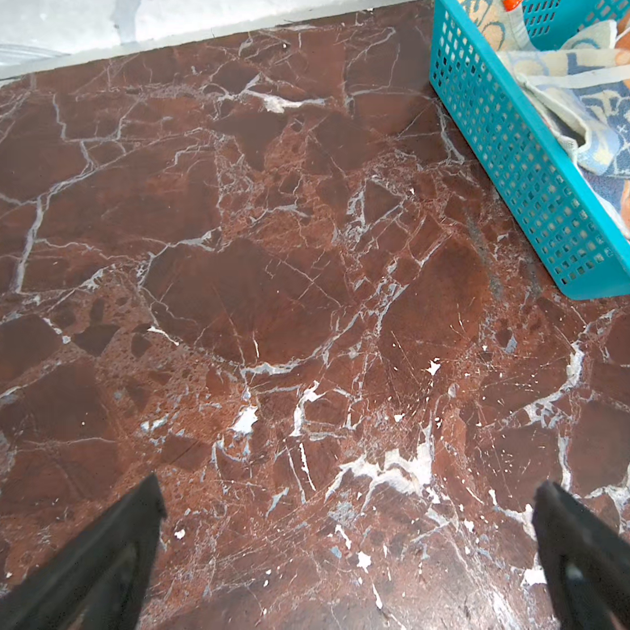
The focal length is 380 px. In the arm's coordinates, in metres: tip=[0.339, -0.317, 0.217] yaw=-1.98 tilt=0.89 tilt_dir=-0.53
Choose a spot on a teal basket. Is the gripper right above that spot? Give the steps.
Teal basket: pixel (583, 239)
Going straight down, the gripper lands at: (299, 484)
Error right in the image ≈ 0.217 m
Error up in the image ≈ 0.166 m
Image right, in the arm's axes = (cos(yaw), sin(yaw)) = (cos(-1.98), sin(-1.98)) = (-0.398, -0.917)
Image up, in the arm's axes = (-sin(yaw), cos(yaw)) = (0.917, -0.398)
Move = error right × image right + error up × image up = 0.217 × (-0.398, -0.917) + 0.166 × (0.917, -0.398) = (0.066, -0.265) m
New position = tip + move = (0.339, -0.317) + (0.066, -0.265) = (0.405, -0.582) m
Distance to move = √(0.066² + (-0.265)²) = 0.273 m
Lined up (within 0.02 m)? 0.273 ≥ 0.02, so no
